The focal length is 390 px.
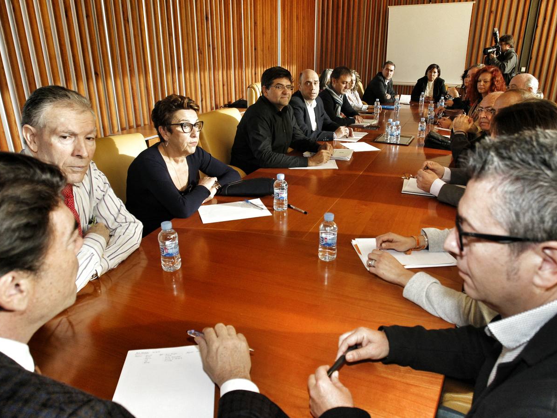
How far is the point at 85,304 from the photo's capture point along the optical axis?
124 cm

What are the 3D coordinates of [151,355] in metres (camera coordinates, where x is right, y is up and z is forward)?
(-0.33, -0.38, 1.02)

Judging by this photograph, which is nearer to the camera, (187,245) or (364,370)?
(364,370)

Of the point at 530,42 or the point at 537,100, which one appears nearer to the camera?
the point at 537,100

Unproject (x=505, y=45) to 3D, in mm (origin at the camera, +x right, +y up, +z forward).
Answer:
(3760, 2698, 6289)

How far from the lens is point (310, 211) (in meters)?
1.96

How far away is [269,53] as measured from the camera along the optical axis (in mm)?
7049

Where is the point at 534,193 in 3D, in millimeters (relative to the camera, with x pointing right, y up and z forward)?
(443, 26, 655)

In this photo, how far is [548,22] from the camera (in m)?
7.24

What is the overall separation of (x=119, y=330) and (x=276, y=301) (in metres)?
0.47

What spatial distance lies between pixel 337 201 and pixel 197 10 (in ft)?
13.7

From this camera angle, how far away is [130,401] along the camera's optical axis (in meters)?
0.89

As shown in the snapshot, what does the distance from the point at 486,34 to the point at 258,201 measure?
7.95 metres

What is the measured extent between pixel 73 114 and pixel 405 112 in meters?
4.78

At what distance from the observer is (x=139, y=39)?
428 centimetres

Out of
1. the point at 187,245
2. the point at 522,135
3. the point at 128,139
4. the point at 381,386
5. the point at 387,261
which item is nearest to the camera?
the point at 522,135

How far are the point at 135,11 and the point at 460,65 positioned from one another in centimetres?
665

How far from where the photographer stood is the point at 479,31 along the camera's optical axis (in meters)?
7.77

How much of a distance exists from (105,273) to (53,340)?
37 centimetres

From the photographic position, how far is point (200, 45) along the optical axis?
5.25 meters

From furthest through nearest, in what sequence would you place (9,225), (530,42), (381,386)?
(530,42)
(381,386)
(9,225)

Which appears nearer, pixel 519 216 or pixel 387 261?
pixel 519 216

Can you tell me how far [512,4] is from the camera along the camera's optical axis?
7.43 metres
